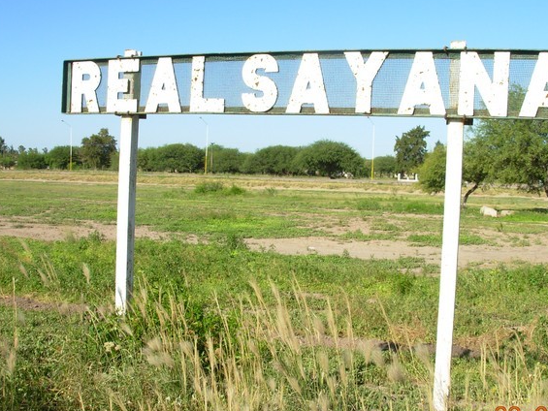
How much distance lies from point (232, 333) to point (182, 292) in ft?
4.60

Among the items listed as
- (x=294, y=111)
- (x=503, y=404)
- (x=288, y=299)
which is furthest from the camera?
(x=288, y=299)

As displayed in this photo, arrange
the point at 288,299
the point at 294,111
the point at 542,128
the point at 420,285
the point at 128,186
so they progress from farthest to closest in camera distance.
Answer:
1. the point at 542,128
2. the point at 420,285
3. the point at 288,299
4. the point at 128,186
5. the point at 294,111

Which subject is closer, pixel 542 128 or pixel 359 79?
pixel 359 79

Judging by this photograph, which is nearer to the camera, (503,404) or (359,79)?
(503,404)

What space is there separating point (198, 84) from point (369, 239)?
14.5m

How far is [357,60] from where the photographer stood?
15.5ft

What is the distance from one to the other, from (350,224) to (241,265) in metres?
14.7

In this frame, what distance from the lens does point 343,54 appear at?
4749 millimetres

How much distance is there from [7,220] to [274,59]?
67.6ft

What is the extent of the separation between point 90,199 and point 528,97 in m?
38.0

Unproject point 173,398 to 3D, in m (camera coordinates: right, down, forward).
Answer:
(-0.63, 1.21, 4.06)

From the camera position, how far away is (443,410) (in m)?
3.75

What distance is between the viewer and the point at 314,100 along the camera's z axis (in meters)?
4.88

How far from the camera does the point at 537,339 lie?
6575mm

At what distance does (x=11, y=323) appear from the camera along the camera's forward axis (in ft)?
22.1

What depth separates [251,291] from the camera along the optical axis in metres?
9.22

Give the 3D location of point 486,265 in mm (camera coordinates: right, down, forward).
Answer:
(4669, 1311, 14088)

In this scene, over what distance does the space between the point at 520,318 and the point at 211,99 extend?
496cm

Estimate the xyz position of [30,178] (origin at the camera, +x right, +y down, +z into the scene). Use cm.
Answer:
(-2847, -312, 7734)

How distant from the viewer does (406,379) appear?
142 inches

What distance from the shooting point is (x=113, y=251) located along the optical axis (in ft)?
41.3

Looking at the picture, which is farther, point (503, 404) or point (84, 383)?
point (84, 383)
